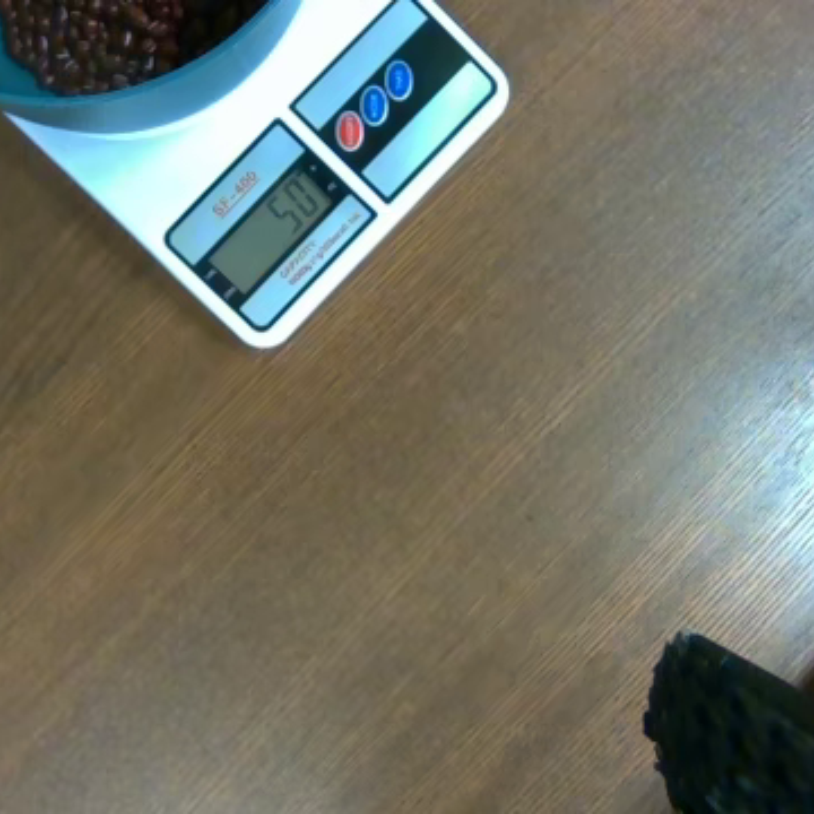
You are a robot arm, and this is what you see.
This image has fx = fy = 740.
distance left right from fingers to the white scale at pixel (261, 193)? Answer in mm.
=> left by 25 mm
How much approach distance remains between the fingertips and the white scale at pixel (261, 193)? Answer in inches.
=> about 9.1 in
